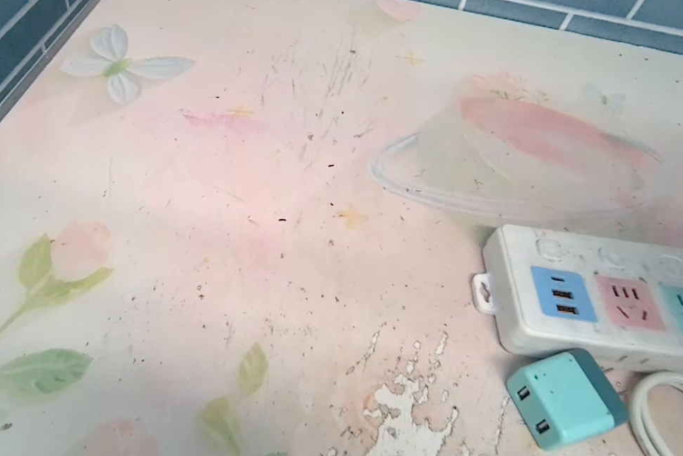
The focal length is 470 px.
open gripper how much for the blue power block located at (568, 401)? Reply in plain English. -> About 5.1 cm, judging by the image.
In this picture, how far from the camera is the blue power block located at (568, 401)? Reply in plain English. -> About 26.0 cm.
